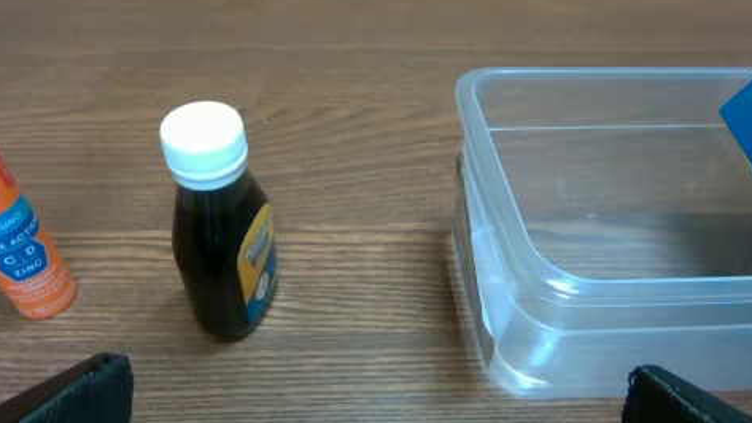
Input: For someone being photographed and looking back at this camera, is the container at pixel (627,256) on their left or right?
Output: Left
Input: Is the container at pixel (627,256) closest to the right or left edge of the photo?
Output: Right
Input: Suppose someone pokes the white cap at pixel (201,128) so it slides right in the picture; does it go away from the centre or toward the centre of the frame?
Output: Toward the centre
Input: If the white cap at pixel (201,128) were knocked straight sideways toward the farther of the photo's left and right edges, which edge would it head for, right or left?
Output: Right
